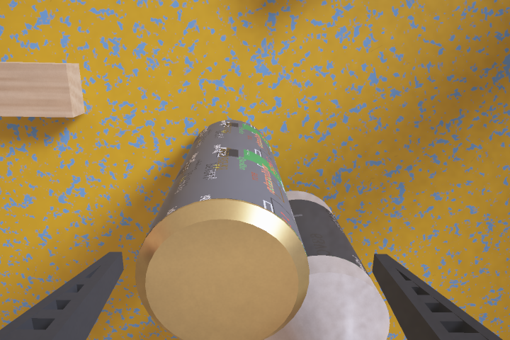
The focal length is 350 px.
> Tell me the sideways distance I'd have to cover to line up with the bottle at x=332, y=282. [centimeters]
Estimate: 3.5 centimeters to the right.
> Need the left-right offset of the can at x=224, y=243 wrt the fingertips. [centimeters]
Best guess: 0.7 centimeters to the left.
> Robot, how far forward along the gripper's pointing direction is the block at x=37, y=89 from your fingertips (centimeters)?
The block at x=37, y=89: 11.4 centimeters.
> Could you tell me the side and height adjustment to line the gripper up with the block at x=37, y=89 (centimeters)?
Correction is 11.9 centimeters to the left and 4.0 centimeters up.
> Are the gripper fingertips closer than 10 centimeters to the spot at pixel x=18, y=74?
No.
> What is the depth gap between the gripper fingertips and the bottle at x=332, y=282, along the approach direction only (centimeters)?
3.9 centimeters along the approach axis.
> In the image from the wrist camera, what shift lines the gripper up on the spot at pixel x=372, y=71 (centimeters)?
I'd say 7.6 centimeters to the right and 4.9 centimeters up.
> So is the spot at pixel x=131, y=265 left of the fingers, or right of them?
Easy: left.
